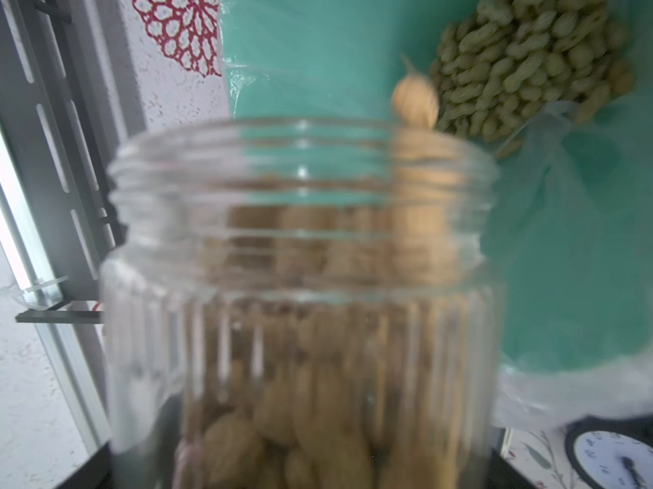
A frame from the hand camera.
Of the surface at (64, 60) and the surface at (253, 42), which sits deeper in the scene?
The surface at (64, 60).
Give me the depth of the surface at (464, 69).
Roughly 0.204 m.
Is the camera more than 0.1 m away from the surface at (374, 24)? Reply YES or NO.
YES.
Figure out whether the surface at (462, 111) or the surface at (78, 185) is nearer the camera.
The surface at (462, 111).
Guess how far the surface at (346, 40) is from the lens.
Roughly 0.203 m.
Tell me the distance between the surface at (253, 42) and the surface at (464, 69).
Roughly 0.149 m.
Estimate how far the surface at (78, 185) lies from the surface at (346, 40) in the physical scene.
Roughly 0.278 m.
